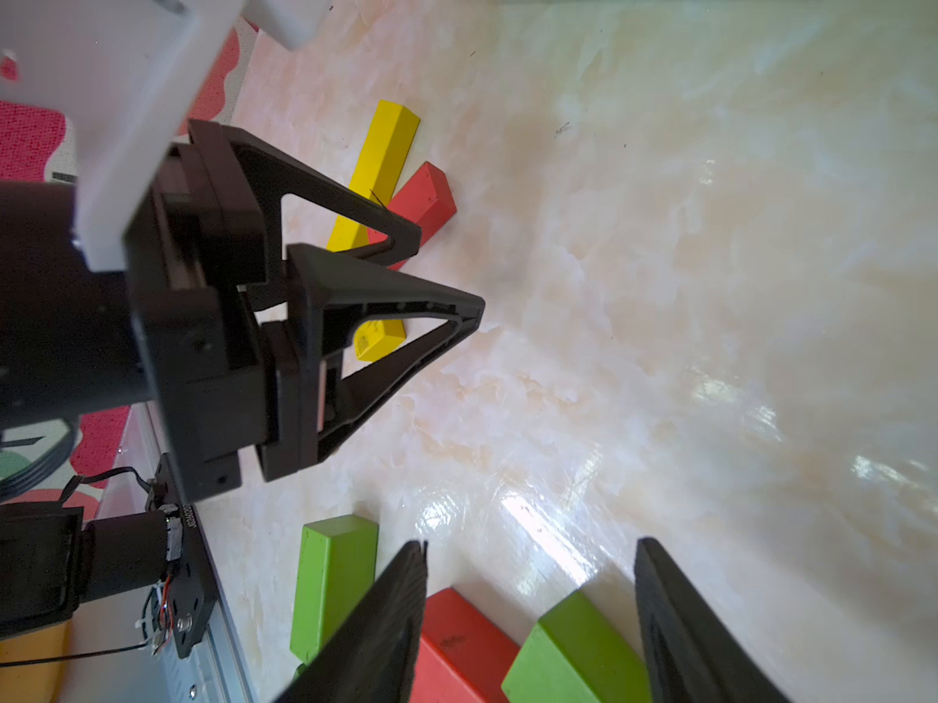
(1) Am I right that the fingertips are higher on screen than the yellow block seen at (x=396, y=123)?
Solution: No
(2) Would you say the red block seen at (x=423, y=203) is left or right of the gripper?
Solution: left
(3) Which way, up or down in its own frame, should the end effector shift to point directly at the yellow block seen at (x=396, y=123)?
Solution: up
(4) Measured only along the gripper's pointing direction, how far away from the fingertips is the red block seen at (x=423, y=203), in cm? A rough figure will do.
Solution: 17
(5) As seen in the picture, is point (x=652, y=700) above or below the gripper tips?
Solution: Below
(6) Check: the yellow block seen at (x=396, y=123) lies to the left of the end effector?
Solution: Yes
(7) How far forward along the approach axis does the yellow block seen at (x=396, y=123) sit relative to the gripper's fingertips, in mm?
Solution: 218
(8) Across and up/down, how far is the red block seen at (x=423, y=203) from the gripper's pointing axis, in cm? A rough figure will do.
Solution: 6 left; 5 up
